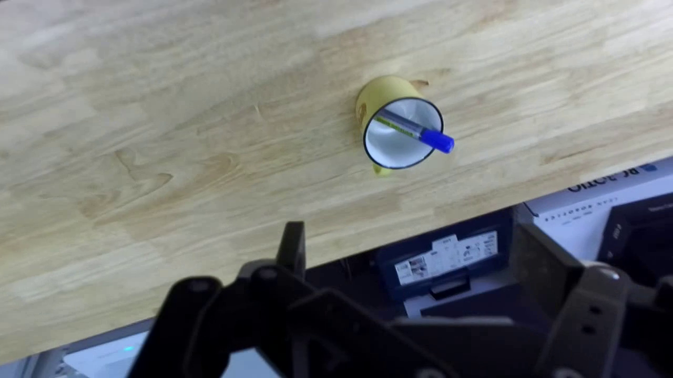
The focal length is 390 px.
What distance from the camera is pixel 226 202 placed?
57.8 cm

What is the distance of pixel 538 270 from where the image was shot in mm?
139

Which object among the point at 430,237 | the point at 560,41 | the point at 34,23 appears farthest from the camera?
the point at 430,237

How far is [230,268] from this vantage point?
665mm

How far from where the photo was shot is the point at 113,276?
635 mm

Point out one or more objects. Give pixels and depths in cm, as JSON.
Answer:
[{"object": "dark blue case", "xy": [444, 254], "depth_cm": 107.3}]

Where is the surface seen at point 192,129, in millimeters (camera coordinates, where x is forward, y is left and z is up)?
(500, 190, 79)

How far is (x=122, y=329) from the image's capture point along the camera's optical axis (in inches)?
41.13

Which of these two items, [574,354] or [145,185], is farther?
[145,185]

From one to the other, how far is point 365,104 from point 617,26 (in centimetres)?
35.4

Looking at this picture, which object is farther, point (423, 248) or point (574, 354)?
point (423, 248)

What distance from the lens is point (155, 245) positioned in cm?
60.8

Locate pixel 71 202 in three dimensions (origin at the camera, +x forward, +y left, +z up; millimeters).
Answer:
(537, 372, -17)

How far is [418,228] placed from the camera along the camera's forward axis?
0.679 meters

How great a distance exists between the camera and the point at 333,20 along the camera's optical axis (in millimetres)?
447

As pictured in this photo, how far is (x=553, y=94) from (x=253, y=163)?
1.445 feet

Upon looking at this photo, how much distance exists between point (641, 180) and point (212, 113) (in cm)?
99.4

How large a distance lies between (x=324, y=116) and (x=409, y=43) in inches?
5.57
